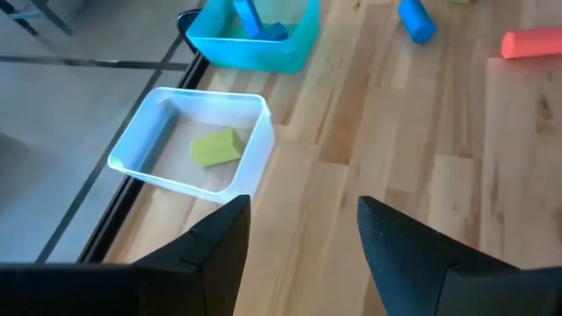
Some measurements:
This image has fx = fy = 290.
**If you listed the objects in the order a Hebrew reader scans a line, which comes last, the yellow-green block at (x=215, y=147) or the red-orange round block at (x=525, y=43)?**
The yellow-green block.

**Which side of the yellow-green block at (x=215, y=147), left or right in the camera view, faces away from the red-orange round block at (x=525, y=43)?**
Left.

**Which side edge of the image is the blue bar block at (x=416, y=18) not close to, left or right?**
Left.

